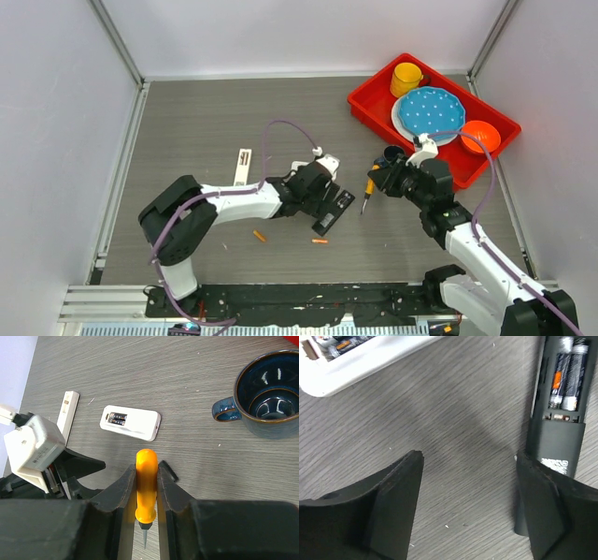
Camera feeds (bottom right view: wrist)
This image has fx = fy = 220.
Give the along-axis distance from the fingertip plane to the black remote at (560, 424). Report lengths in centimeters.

1.3 centimeters from the fingertips.

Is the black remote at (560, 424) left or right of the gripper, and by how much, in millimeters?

Approximately 62 millimeters right.

